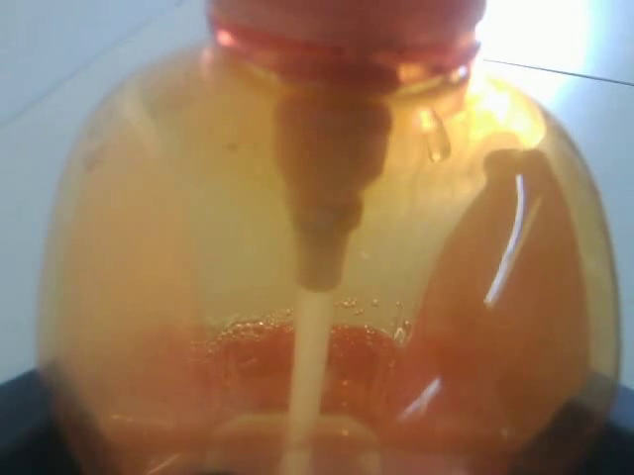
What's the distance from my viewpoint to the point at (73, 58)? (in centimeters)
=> 47.8
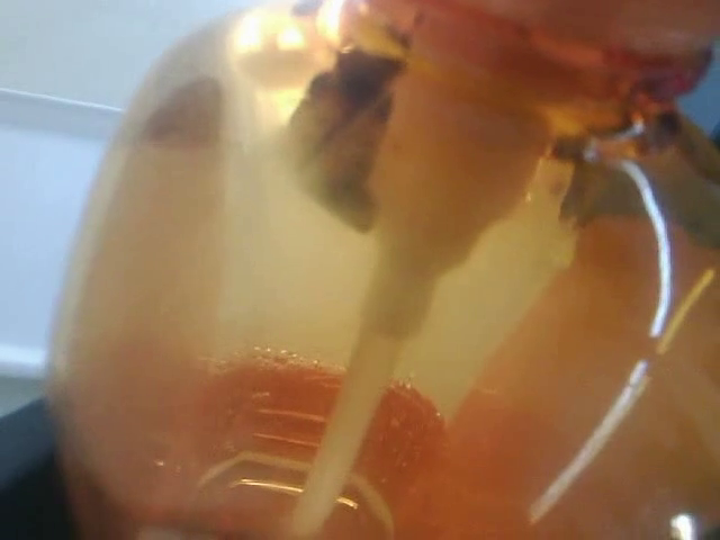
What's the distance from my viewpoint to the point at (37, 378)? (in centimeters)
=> 23.1
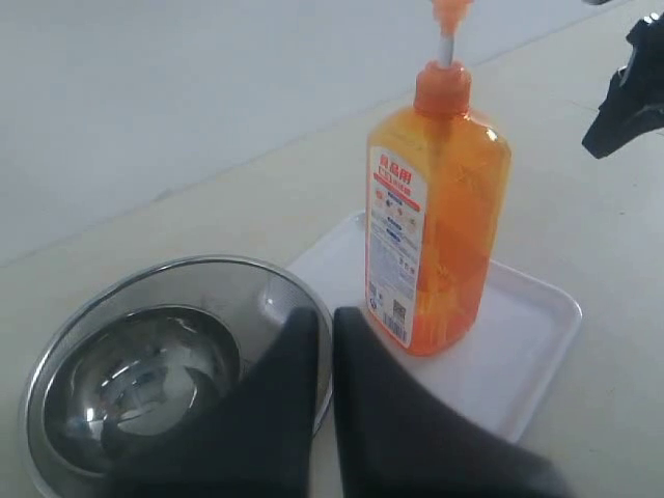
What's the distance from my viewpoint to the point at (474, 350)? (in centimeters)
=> 45.5
